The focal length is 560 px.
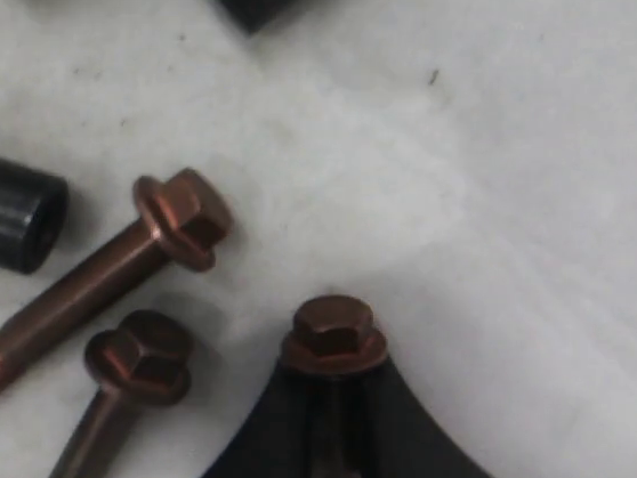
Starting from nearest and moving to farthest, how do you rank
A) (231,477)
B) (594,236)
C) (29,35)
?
(231,477)
(29,35)
(594,236)

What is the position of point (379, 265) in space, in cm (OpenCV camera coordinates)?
(1.3, 0.5, 11.6)

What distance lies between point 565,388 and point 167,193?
0.099 meters

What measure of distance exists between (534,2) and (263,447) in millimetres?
91

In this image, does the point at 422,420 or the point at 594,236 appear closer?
the point at 422,420

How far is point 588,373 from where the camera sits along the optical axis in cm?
13.0

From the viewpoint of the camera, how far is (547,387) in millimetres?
129

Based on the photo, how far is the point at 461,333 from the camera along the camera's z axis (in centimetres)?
12.3

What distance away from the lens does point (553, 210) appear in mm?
117

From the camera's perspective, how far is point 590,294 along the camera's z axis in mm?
124

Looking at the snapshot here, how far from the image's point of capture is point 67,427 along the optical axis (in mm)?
118

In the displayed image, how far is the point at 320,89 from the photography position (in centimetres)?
10.4

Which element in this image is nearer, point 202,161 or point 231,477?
point 231,477

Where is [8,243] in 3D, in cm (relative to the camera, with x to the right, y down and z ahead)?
(-5.1, 0.1, 9.5)

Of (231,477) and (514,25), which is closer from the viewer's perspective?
(231,477)

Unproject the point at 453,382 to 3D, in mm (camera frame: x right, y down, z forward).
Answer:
(30, 32, 126)

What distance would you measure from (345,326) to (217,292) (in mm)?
28

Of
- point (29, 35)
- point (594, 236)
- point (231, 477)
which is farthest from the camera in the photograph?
point (594, 236)

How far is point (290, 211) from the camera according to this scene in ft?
0.362

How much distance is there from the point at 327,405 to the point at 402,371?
27 millimetres

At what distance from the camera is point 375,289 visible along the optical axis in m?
0.118

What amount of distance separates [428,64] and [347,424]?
0.069 meters

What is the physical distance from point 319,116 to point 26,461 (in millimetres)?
92
